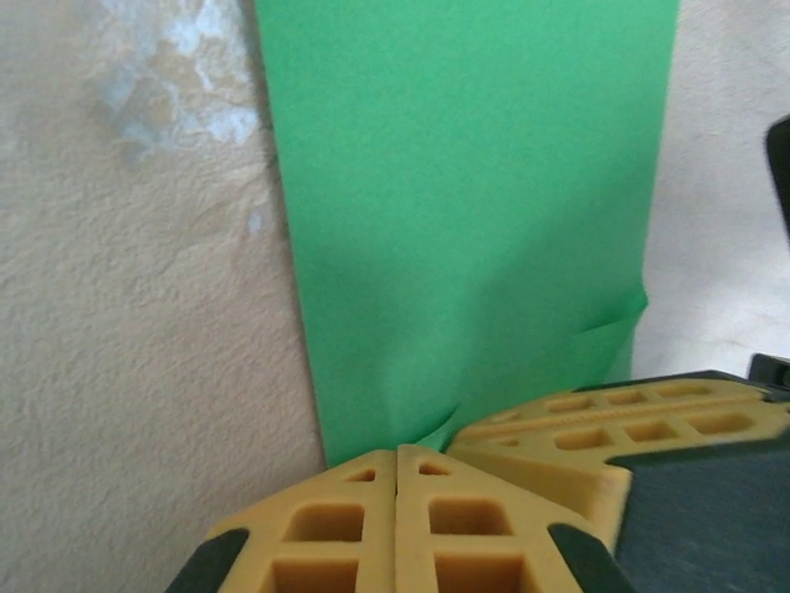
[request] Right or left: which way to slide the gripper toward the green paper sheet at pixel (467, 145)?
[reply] right
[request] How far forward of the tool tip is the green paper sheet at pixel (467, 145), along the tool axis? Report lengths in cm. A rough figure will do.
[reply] 2
